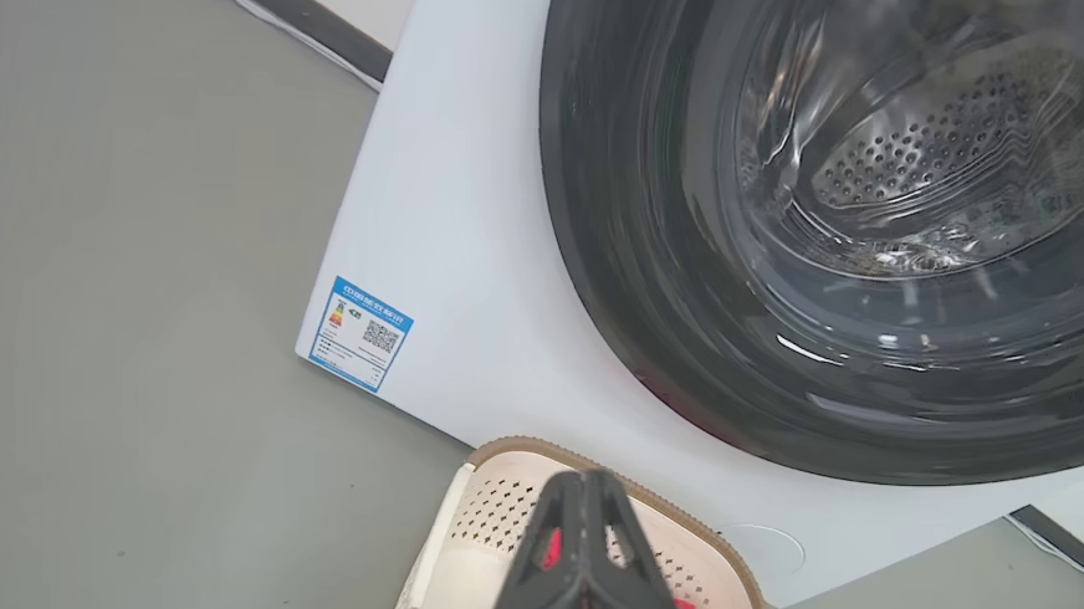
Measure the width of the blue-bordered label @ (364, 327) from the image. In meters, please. 0.075
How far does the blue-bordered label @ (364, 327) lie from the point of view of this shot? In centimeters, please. 54.6
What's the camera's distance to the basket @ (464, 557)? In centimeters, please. 57.3
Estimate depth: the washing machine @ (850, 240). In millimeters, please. 445
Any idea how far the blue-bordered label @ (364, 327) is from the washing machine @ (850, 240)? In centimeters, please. 41.0
